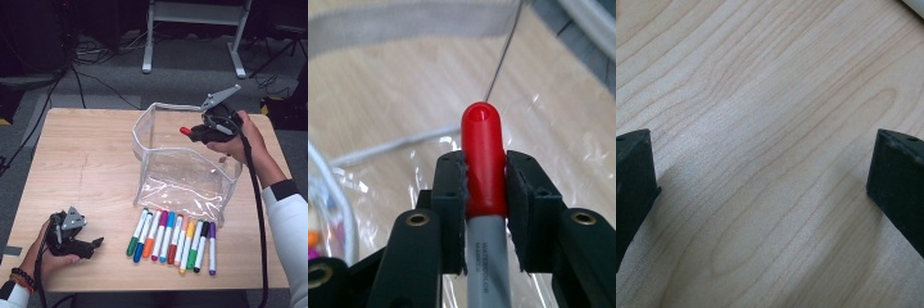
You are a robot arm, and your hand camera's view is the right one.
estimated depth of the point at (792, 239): 0.096 meters
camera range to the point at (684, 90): 0.116 meters
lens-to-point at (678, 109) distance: 0.112 meters
